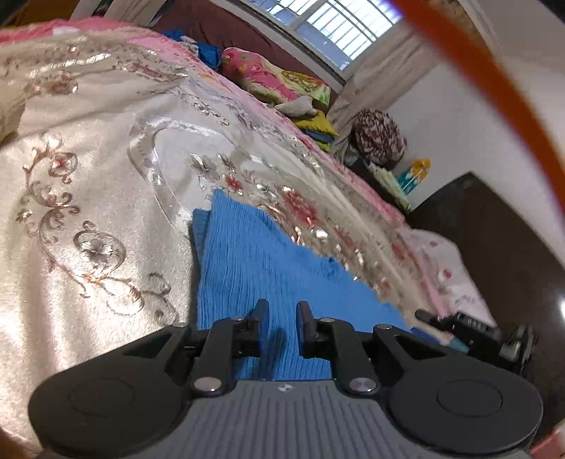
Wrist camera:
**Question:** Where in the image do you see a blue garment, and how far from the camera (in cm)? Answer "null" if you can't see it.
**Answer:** 254,254, 21.8 centimetres

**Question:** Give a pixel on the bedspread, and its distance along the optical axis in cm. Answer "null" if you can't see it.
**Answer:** 88,169, 17.4 centimetres

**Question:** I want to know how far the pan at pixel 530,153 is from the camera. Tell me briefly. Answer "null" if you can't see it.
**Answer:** null

